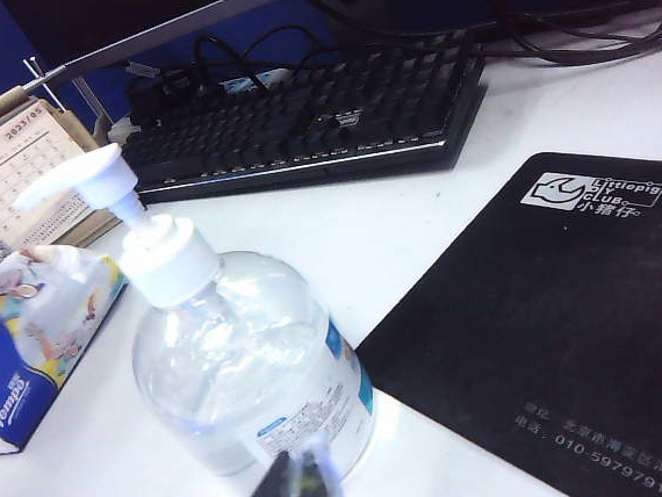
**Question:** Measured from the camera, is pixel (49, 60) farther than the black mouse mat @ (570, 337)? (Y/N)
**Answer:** Y.

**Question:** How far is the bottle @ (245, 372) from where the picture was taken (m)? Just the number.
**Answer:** 0.195

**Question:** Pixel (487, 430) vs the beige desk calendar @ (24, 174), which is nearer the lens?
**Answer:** pixel (487, 430)

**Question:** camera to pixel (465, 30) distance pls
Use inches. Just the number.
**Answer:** 17.3

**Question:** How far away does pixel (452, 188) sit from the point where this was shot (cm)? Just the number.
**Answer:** 37.5

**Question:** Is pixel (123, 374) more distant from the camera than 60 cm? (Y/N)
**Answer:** N.

